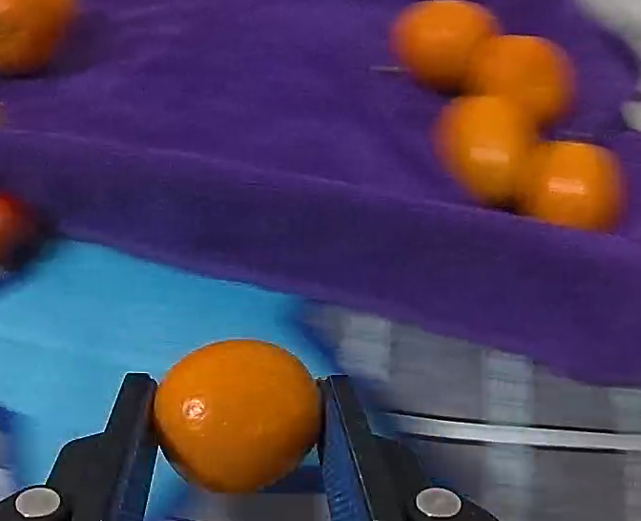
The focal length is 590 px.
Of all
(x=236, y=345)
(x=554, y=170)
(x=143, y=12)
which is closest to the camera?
(x=236, y=345)

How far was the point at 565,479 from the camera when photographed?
0.14 m

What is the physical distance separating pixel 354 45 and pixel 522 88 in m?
0.09

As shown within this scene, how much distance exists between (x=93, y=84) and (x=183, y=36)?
53 millimetres

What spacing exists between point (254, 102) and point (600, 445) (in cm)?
17.3

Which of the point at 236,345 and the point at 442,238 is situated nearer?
the point at 236,345

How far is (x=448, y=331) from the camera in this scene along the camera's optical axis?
0.549 ft

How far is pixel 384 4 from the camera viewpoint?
288mm

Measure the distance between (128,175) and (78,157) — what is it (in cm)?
1.6

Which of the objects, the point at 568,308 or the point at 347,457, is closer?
the point at 347,457

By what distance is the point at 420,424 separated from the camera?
0.15 meters

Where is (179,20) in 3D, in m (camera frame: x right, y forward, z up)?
(-0.067, 0.266, 0.118)

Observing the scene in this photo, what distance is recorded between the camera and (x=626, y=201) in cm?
17.8

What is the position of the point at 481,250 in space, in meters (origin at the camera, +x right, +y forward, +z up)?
(0.042, 0.151, 0.002)

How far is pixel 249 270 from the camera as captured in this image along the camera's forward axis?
169 millimetres

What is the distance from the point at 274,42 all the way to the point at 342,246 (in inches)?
5.64

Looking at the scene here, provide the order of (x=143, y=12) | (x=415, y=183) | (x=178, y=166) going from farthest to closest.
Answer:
(x=143, y=12)
(x=415, y=183)
(x=178, y=166)

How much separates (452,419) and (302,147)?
0.11 metres

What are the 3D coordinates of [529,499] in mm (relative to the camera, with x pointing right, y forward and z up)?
(56, 137, -61)

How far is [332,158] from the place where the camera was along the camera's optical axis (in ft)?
0.68

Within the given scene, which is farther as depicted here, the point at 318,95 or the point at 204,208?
the point at 318,95

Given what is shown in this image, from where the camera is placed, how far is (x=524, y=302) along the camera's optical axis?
0.16 meters

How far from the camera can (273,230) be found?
0.517 feet
